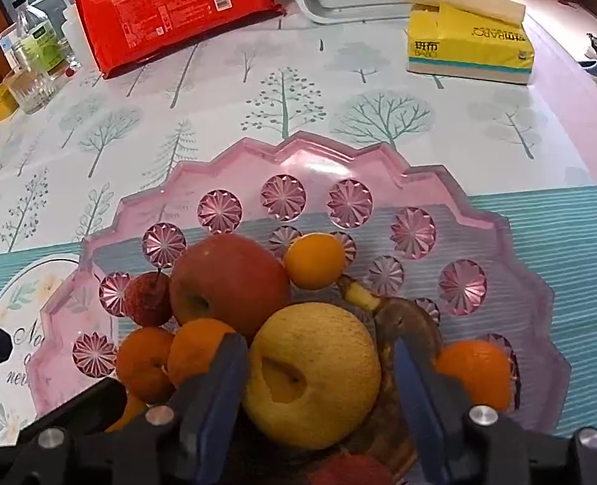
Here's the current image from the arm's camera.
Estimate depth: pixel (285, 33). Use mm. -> 473 millimetres.
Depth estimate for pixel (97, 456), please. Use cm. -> It's 7.0 centimetres away.
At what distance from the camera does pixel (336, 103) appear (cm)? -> About 35.8 centimetres from the camera.
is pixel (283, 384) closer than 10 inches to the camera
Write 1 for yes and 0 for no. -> 1
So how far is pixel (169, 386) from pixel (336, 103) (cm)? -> Just about 29.5 centimetres.
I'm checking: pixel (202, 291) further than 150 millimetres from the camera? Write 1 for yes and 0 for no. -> 1
